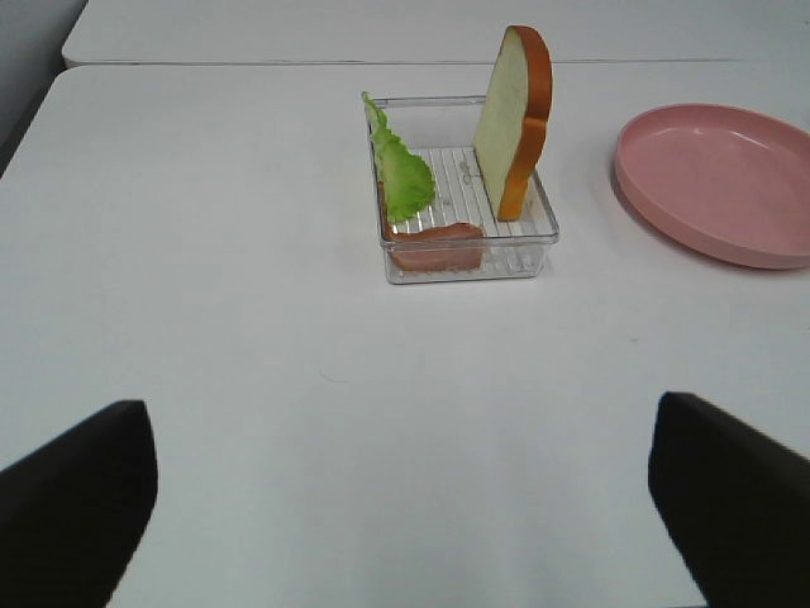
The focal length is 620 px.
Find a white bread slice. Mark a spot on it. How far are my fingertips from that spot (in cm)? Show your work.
Where the fingertips would meet: at (402, 440), depth ≈ 12.1 cm
White bread slice: at (510, 133), depth ≈ 49.0 cm
Forward = object depth − fingertip depth = 49.0 − 12.1 = 36.9 cm
Right of the fingertips ≈ 8.5 cm
Down from the fingertips ≈ -14.3 cm
Distance = √(forward² + right² + down²) = √(36.9² + 8.5² + (-14.3)²) = 40.5 cm
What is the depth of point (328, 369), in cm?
42.7
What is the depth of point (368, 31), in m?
0.749
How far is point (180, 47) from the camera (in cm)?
70.5
